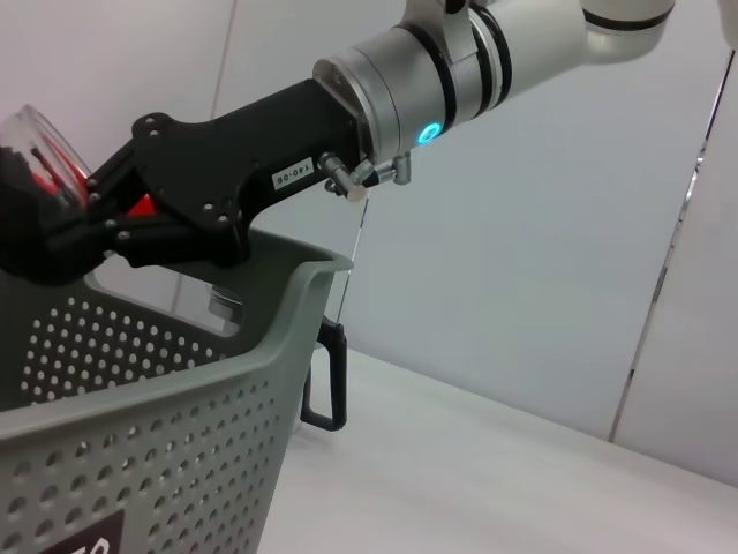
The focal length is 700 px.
[request] Which is closest to the camera between pixel (670, 253) and the bin wall near (151, 394)? Answer in a sentence.
[reply] Looking at pixel (670, 253) and the bin wall near (151, 394), the camera sits closer to the bin wall near (151, 394).
[request] which is deeper pixel (667, 157) or pixel (93, 450)
Answer in a sentence.
[reply] Seen from the camera, of pixel (667, 157) and pixel (93, 450) the further one is pixel (667, 157).
[request] Distance of pixel (208, 376) from the lens, in centimetres? Answer in a sentence.
[reply] The z-distance from the camera to pixel (208, 376) is 23 centimetres.
